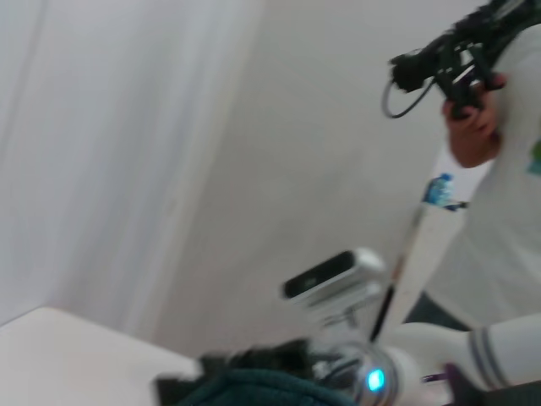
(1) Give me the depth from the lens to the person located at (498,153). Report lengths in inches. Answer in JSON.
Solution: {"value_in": 38}
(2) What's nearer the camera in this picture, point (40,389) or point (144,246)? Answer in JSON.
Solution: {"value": "point (40,389)"}
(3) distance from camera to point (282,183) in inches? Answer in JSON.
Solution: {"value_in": 63}
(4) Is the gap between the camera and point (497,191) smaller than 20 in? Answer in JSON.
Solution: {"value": false}
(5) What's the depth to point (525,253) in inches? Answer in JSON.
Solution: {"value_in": 35}
